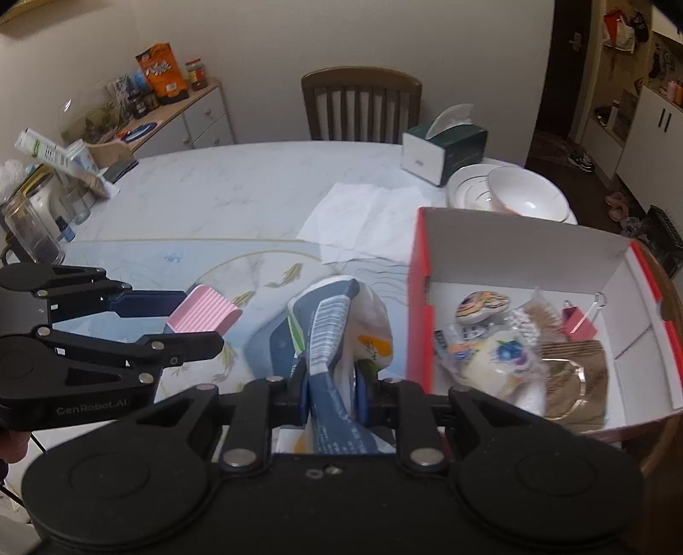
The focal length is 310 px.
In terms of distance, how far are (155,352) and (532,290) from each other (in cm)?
39.8

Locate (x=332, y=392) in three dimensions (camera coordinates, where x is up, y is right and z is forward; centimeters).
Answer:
(-3.3, -0.1, 9.9)

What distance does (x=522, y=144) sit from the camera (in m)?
1.058

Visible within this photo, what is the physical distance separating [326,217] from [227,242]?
0.149m

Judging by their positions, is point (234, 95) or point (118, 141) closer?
point (118, 141)

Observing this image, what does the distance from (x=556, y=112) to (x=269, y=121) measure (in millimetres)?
2587

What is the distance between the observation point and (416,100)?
92.2 centimetres

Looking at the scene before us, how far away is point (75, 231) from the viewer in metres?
0.529

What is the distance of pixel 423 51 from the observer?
2.826 ft

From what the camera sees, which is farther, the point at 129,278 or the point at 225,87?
the point at 225,87

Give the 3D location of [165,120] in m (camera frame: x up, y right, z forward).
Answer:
(0.548, -0.541, 0.806)

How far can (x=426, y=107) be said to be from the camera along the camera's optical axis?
104.3cm

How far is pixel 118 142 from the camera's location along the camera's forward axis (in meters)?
0.657

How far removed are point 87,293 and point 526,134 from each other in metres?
1.432

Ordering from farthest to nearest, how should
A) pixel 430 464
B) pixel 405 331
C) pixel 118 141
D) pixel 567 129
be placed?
1. pixel 567 129
2. pixel 118 141
3. pixel 405 331
4. pixel 430 464

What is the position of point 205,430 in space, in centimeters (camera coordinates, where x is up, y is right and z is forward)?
(-3.6, -3.3, 7.2)

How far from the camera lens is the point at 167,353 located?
149mm

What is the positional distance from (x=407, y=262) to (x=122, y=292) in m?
0.316

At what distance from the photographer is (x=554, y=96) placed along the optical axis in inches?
74.86

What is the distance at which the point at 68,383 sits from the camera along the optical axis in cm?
9.4

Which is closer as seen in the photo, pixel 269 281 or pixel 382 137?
pixel 269 281

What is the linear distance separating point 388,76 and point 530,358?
1.051 metres

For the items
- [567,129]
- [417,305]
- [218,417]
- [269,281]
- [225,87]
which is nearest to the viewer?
[218,417]
